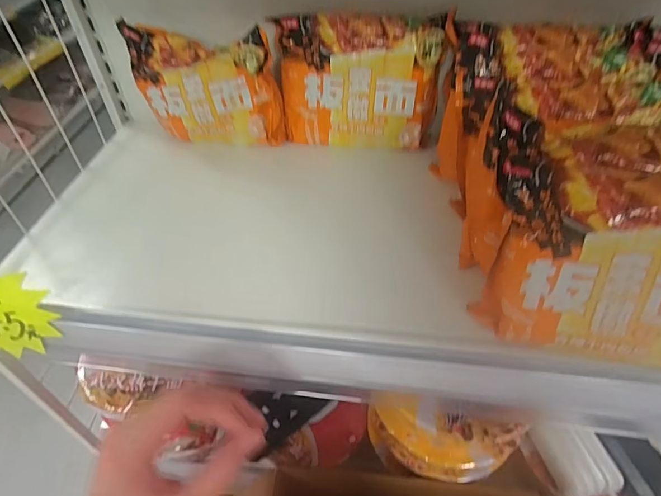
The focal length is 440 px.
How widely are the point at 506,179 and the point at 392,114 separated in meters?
0.22

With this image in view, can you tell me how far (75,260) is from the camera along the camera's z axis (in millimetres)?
406

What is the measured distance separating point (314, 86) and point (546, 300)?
0.31 metres

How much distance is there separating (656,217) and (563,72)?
0.18m

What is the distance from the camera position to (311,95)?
467 mm

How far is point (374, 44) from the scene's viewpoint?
16.78 inches

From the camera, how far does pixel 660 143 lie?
0.29 meters

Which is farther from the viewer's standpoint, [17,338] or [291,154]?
[291,154]

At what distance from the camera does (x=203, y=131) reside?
0.50 metres

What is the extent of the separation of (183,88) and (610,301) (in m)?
0.43

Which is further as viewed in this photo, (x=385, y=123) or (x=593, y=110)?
(x=385, y=123)

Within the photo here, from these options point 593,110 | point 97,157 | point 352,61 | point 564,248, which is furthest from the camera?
point 97,157

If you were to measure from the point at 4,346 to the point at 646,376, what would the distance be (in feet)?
1.60

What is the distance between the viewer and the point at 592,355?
0.973ft

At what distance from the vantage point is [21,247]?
398 mm

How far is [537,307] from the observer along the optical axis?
0.29 metres

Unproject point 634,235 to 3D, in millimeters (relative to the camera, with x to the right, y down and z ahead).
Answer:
(179, -7, 261)

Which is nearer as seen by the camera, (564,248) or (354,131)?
(564,248)

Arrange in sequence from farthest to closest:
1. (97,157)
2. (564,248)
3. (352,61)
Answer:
(97,157)
(352,61)
(564,248)

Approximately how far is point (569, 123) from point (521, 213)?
101 millimetres

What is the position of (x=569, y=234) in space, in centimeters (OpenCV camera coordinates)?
(14.4, -0.8, 26.7)

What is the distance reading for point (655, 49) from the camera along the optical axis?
14.89 inches

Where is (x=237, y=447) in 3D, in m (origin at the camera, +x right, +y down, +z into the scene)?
(-0.052, 0.112, 0.242)
